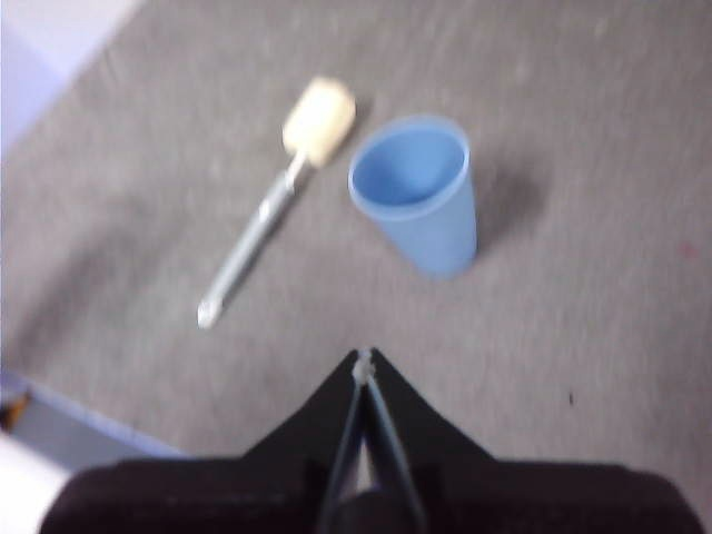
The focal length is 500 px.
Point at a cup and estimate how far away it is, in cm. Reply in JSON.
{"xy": [408, 175], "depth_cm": 38.0}
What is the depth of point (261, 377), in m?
0.41
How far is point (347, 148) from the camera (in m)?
0.52
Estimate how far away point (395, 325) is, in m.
0.39
